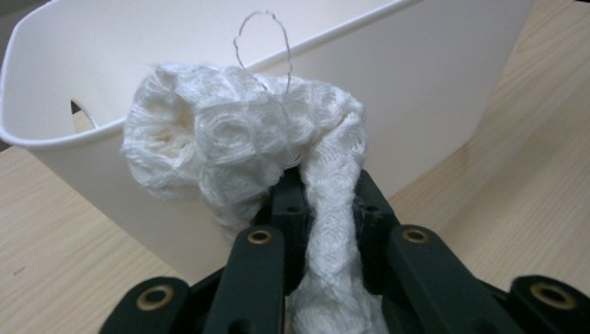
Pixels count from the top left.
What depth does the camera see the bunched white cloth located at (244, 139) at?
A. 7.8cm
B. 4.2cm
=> A
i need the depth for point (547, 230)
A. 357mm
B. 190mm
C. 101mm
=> B
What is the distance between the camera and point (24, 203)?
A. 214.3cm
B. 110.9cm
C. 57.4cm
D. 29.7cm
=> D
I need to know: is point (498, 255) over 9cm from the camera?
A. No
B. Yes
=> B
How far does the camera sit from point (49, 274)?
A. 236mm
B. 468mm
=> A
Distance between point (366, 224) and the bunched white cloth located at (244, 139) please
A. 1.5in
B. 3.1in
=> A
